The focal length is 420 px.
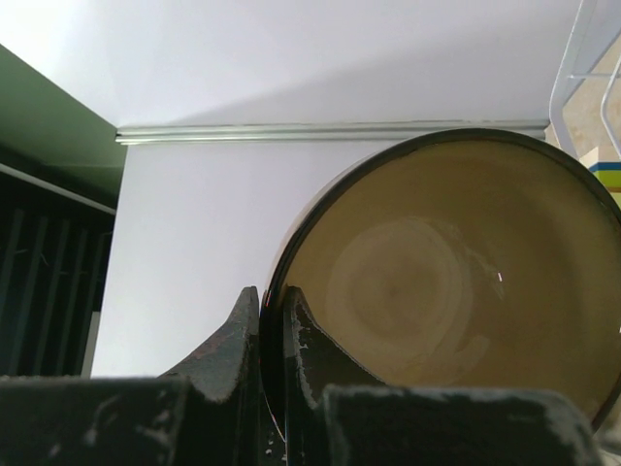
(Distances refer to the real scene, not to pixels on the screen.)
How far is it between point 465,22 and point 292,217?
48.7 cm

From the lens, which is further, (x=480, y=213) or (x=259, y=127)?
(x=259, y=127)

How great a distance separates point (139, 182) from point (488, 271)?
98.4 centimetres

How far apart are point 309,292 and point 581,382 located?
0.110 metres

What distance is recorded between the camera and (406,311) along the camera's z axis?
6.76 inches

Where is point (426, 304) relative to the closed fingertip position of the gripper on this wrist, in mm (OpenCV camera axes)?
(59, 8, 25)

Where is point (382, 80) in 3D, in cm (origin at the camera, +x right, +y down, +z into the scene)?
(12.1, -25.8, 71.6)

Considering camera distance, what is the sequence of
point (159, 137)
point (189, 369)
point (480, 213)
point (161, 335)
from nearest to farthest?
point (189, 369) → point (480, 213) → point (161, 335) → point (159, 137)

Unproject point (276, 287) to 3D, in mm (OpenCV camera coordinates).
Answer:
(-10, 16, 124)

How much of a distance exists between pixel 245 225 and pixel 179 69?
1.132 feet

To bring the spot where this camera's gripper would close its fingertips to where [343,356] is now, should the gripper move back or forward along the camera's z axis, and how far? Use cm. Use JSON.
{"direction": "back", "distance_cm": 6.2}

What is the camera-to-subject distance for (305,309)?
0.384ft

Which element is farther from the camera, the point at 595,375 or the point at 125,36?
the point at 125,36

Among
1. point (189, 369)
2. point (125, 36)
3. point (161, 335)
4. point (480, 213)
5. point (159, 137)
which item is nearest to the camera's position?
point (189, 369)

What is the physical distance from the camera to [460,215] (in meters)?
0.169

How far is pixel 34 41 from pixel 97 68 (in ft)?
0.348

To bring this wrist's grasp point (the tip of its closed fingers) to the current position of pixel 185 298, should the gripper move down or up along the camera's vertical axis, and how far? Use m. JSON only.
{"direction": "down", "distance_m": 0.125}

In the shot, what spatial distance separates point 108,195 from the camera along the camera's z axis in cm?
257.3

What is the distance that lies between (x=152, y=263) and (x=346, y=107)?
1.824 ft

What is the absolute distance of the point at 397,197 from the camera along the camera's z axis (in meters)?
0.160

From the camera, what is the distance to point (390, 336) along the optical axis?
170 millimetres

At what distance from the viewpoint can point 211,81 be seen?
2.535 ft

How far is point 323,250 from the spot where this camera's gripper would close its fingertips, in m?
0.023

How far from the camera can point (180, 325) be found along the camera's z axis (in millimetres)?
910

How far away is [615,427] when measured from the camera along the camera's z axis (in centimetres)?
47.5

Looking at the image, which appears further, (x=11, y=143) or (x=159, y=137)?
(x=11, y=143)

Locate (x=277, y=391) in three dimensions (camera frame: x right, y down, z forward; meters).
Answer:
(-0.010, 0.045, 0.119)
